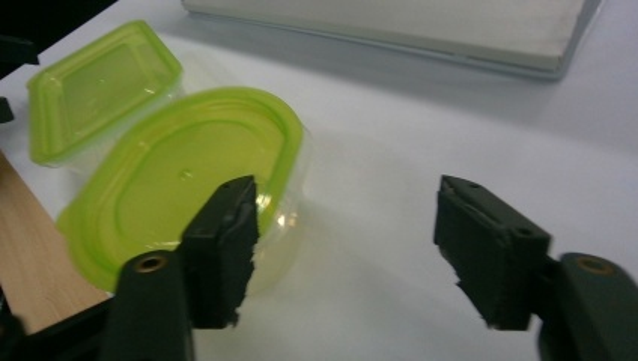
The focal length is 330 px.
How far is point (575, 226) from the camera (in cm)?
14.6
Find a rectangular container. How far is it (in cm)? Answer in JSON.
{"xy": [97, 83], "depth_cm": 24.9}
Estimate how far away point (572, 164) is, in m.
0.16
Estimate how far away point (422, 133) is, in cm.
19.8
